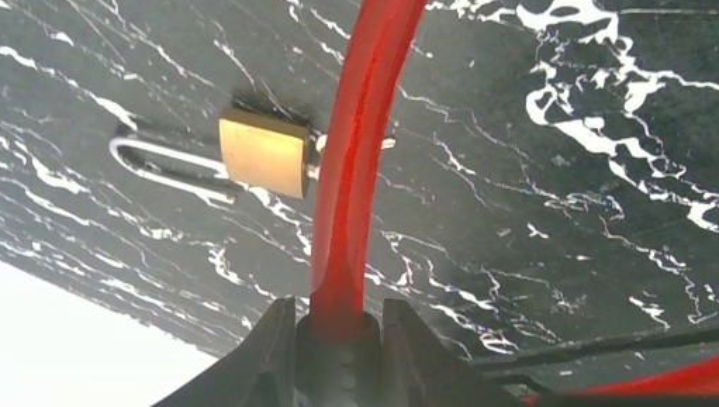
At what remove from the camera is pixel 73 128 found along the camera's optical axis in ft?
1.229

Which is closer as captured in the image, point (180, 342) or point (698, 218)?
point (698, 218)

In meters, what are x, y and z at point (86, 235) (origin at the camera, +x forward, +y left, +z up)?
(0.513, 0.232, -0.028)

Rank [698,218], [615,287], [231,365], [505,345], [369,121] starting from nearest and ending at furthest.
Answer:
[231,365] → [369,121] → [698,218] → [615,287] → [505,345]

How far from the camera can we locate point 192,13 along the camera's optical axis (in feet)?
0.886

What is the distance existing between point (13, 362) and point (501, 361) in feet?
1.725

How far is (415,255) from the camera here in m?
0.399

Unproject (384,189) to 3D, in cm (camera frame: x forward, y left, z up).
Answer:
(34.4, -1.4, 0.7)

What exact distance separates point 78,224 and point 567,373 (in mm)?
422

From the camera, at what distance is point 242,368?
0.096 metres

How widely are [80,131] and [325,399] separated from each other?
0.301 m

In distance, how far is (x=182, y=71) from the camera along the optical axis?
30.4 cm

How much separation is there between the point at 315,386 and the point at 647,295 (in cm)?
29.3

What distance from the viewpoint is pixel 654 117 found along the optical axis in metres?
0.254

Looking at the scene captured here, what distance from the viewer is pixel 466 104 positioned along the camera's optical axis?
0.275 meters

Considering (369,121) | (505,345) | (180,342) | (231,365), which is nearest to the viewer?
(231,365)

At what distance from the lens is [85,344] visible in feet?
2.297

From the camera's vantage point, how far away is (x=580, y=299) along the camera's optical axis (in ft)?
1.283

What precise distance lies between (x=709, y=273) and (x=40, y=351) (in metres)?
0.665

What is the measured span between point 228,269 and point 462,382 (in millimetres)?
423

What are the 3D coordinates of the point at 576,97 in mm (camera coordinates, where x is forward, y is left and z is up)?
(256, -90, 43)

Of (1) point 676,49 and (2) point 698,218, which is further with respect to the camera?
(2) point 698,218

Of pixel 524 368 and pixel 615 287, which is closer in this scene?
pixel 615 287
